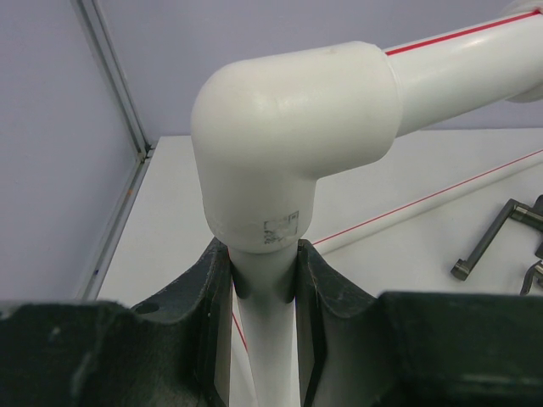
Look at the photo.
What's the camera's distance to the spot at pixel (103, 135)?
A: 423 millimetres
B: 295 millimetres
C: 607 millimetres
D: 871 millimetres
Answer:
C
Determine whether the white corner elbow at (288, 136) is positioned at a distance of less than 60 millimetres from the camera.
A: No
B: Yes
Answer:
A
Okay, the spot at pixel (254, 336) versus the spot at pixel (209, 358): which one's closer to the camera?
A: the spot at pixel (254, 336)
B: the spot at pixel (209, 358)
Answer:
B
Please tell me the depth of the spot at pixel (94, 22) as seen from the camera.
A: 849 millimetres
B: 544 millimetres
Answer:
B
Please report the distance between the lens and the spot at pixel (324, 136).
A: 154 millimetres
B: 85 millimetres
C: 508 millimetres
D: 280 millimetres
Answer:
B
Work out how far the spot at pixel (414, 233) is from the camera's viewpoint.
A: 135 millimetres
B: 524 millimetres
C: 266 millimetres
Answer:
B
